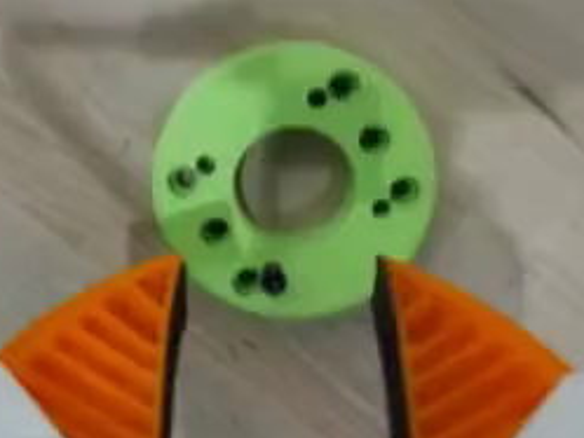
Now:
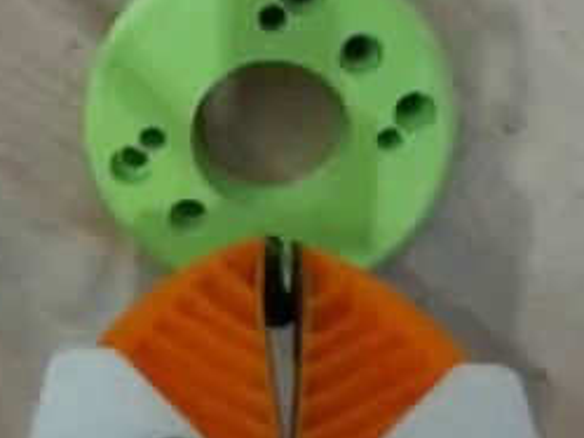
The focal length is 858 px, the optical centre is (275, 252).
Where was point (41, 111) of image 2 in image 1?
[98, 191]
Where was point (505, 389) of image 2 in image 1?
moved
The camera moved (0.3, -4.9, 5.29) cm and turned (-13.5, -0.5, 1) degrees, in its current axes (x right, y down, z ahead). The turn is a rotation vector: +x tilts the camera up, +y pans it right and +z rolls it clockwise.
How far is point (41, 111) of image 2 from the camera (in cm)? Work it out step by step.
Match in image 1: (98, 191)
Lens distortion: small
Corrected for the turn = (98, 191) rotated by (13.5, 0.5, -1) degrees = (95, -16)
Disparity in y = -16 - 111 = -127 px
Pixels from centre = -16 - 252 = -268 px
Depth = (focal length · move down - pixels from centre · move ahead) / disparity = (858 · (-4.9) - (-268) · 5.29) / (-127) = (-4204.2 - (-1417.72)) / (-127) = -2786.48 / (-127) = 21.9 cm
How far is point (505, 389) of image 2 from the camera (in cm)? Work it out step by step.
Match in image 1: it moved, so can't triangulate
Estimated depth ≈ 15.2 cm
